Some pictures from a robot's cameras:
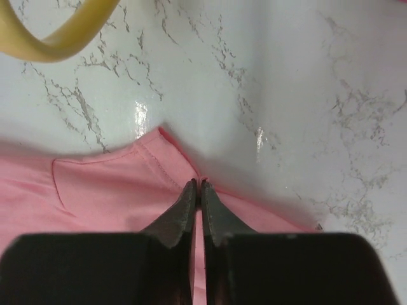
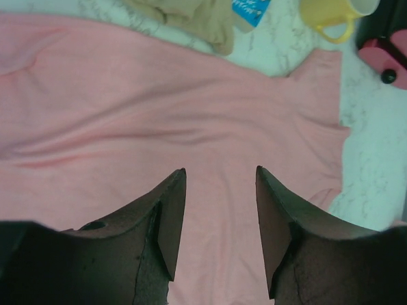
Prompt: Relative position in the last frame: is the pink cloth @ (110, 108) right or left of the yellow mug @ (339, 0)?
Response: left

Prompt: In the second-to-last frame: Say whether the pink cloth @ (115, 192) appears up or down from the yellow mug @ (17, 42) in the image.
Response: down

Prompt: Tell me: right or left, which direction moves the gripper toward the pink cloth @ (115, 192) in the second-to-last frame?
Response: left

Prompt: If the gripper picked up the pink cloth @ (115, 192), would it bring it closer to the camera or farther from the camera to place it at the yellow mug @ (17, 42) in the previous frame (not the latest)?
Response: closer

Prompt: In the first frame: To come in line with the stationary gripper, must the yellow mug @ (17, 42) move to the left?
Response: no

